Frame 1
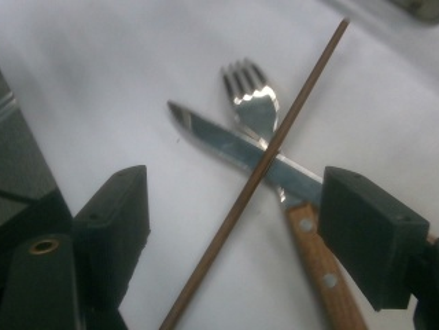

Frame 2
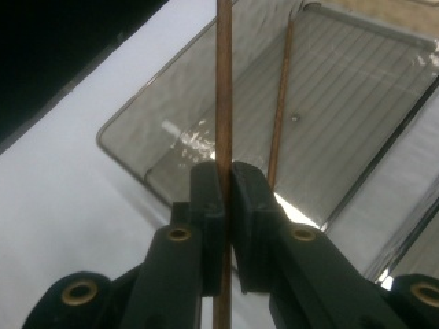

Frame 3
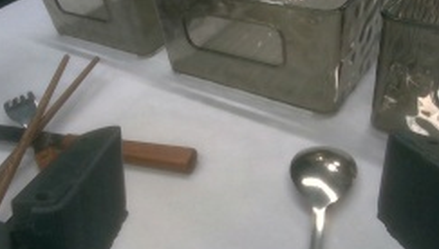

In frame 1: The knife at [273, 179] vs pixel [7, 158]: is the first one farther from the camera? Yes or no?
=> No
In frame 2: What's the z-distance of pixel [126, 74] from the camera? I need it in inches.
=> About 13.1 inches
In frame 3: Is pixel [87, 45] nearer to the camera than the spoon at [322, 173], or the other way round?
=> The spoon at [322, 173]
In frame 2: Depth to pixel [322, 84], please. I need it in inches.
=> About 10.8 inches
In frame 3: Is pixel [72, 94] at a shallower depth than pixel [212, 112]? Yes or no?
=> No
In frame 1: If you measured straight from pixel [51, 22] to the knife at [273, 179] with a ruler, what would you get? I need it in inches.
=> About 9.0 inches
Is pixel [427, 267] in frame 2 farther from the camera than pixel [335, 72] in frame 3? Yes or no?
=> No
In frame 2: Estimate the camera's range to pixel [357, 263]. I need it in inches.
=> About 8.2 inches
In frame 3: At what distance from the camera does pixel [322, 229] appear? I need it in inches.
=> About 7.9 inches
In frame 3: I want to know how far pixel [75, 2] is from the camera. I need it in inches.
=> About 14.9 inches
